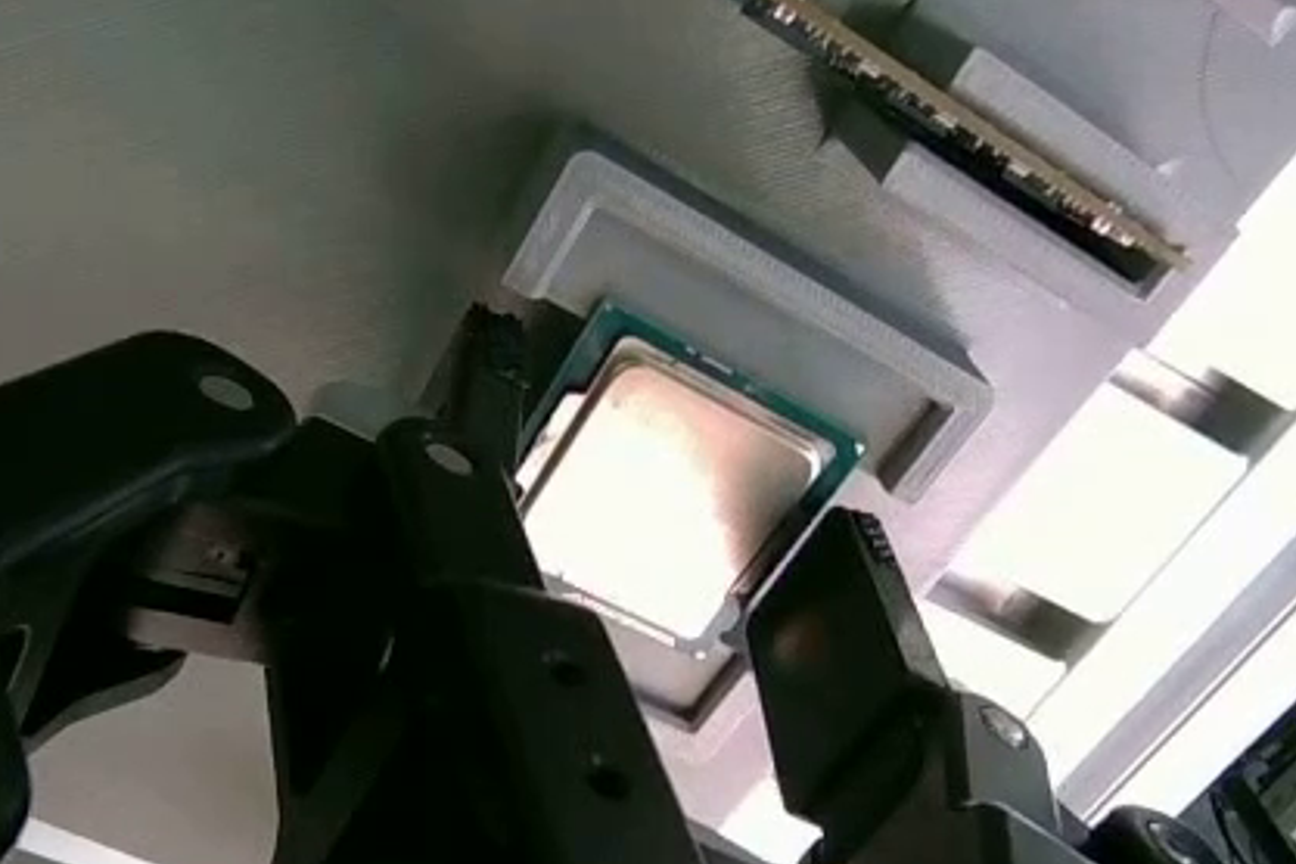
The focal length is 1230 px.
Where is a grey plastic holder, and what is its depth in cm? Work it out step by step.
Position in the image: (626, 234)
Edge pixels: (531, 198), (969, 433)
Size in the image = sqrt((969 - 531)^2 + (433 - 198)^2) = 497 px
Physical size: about 5.9 cm
Depth = focal length * physical size / size in the image = 1230 * 5.9 / 497 = 14.6 cm
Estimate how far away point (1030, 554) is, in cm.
17.9
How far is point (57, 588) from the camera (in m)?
0.093
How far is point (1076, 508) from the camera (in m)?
0.175
